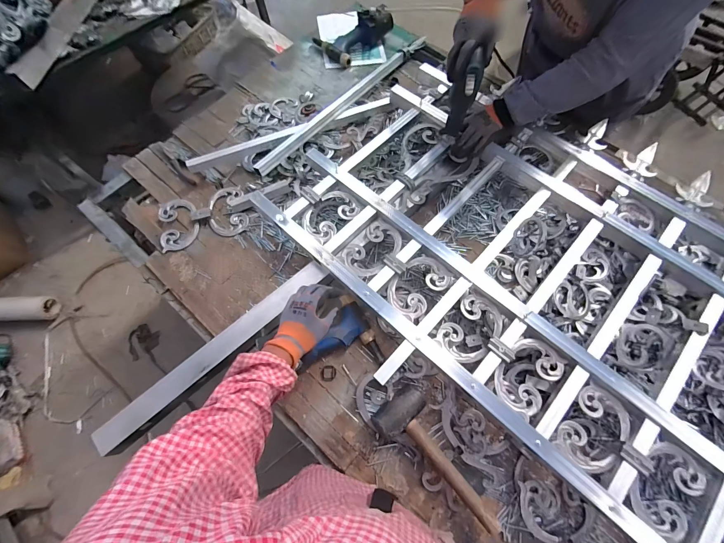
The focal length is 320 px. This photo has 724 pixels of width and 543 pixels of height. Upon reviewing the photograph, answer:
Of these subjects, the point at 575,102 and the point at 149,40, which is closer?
the point at 575,102

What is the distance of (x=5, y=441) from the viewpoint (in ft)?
3.990

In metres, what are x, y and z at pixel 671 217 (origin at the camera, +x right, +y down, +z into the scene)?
(0.723, -0.127, 0.738)

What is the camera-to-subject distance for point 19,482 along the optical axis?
4.007 ft

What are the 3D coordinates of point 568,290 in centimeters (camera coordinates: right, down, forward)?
(47.6, 4.4, 73.0)

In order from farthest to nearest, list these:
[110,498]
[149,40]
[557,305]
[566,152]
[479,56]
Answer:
[149,40]
[566,152]
[557,305]
[479,56]
[110,498]

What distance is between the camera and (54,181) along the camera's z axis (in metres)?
1.704

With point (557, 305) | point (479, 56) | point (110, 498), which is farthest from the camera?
point (557, 305)

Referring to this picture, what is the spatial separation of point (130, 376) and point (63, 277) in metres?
0.607

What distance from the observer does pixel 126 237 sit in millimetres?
858

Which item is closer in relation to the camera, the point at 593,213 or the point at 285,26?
the point at 593,213

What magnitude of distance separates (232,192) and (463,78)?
0.633 metres

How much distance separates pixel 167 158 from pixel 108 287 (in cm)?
100.1

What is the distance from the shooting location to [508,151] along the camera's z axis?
811mm

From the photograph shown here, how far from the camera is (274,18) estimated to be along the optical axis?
158.9 cm

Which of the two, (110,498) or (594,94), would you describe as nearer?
(110,498)

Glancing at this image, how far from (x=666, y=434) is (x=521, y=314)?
0.310 meters

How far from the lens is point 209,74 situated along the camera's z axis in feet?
4.878

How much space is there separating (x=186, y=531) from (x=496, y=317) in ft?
1.982

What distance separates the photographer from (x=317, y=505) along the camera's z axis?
44.8cm

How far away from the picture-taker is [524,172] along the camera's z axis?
0.800m

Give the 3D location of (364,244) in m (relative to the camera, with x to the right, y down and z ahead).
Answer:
(0.006, -0.065, 0.746)

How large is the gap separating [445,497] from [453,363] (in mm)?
251
